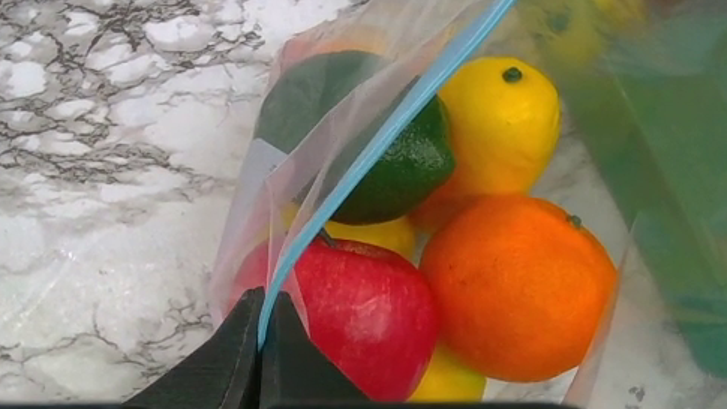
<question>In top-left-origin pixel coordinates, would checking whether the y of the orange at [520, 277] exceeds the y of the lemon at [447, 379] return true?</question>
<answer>No.</answer>
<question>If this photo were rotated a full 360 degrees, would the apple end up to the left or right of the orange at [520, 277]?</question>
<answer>Left.</answer>
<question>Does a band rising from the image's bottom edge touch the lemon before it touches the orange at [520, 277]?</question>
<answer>Yes.</answer>
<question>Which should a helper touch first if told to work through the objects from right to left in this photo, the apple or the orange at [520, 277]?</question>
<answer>The orange.</answer>
